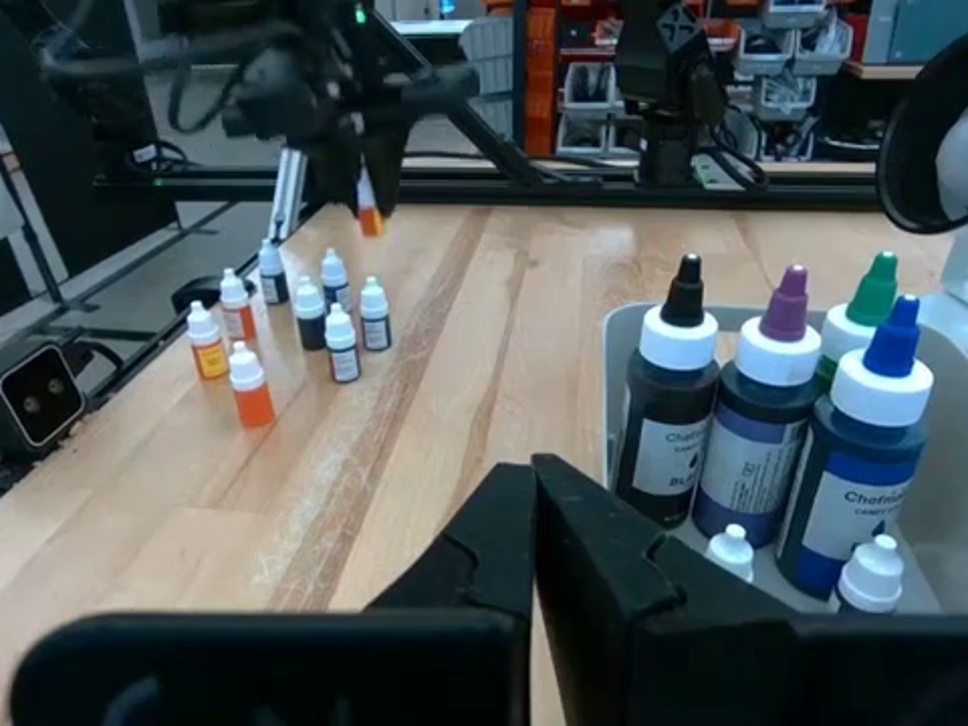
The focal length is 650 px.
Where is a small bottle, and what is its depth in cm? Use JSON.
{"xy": [255, 406], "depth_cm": 35.9}
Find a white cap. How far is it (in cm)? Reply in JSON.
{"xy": [870, 585], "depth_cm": 21.0}
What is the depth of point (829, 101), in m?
2.066
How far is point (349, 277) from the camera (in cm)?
53.9
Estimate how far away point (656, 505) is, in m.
0.277
